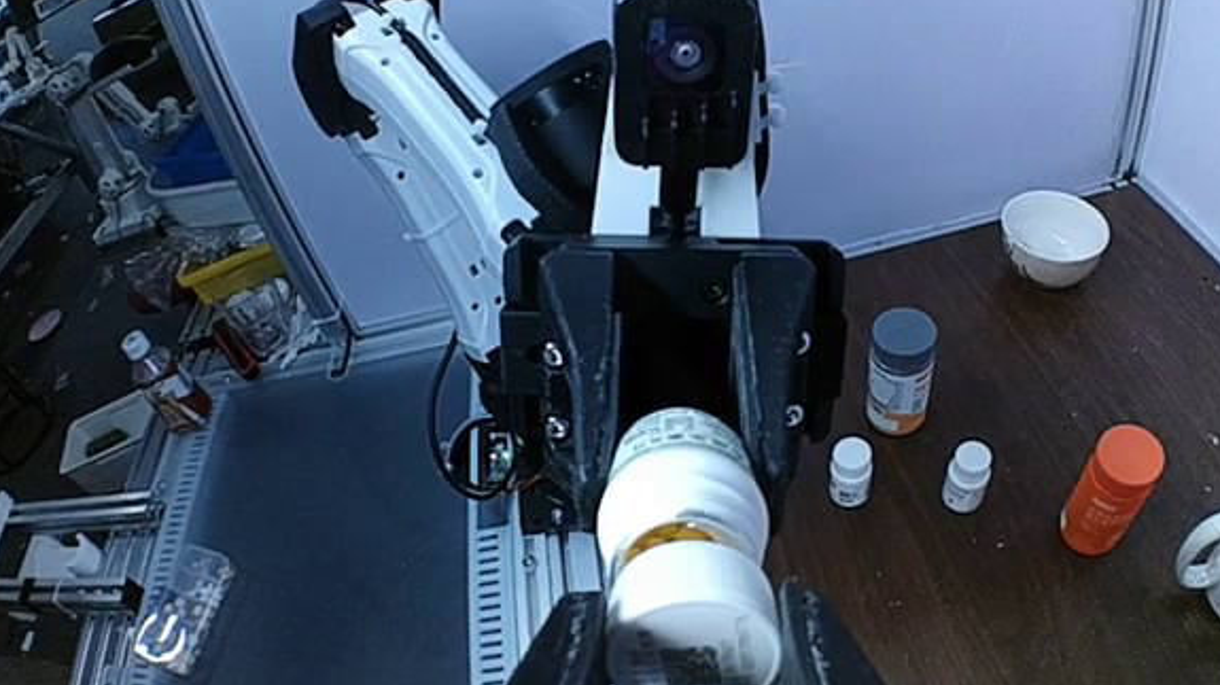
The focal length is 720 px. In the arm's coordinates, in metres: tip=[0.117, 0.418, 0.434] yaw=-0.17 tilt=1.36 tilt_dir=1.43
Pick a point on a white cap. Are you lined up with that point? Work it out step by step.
White cap: at (696, 647)
Spot straight below the gripper: (692, 624)
Error right in the image ≈ 0.001 m
Error up in the image ≈ -0.006 m
Image right, in the arm's axes = (cos(yaw), sin(yaw)) = (cos(-0.17), sin(-0.17)) = (0.986, -0.169)
Image up, in the arm's axes = (-sin(yaw), cos(yaw)) = (0.169, 0.986)
Move = error right × image right + error up × image up = 0.001 × (0.986, -0.169) + (-0.006) × (0.169, 0.986) = (0.000, -0.006) m
New position = tip + move = (0.117, 0.418) + (0.000, -0.006) = (0.117, 0.412) m
Distance to move = √(0.000² + (-0.006)²) = 0.006 m
Lined up (within 0.02 m)? 0.006 < 0.02, so yes
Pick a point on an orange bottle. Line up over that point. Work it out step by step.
Orange bottle: at (1125, 465)
Spot straight below the gripper: (692, 624)
Error right in the image ≈ 0.259 m
Error up in the image ≈ 0.197 m
Image right, in the arm's axes = (cos(yaw), sin(yaw)) = (cos(-0.17), sin(-0.17)) = (0.986, -0.169)
Image up, in the arm's axes = (-sin(yaw), cos(yaw)) = (0.169, 0.986)
Move = error right × image right + error up × image up = 0.259 × (0.986, -0.169) + 0.197 × (0.169, 0.986) = (0.289, 0.150) m
New position = tip + move = (0.117, 0.418) + (0.289, 0.150) = (0.406, 0.568) m
Distance to move = √(0.289² + 0.150²) = 0.326 m
Lined up before the move (within 0.02 m)? 0.326 ≥ 0.02, so no
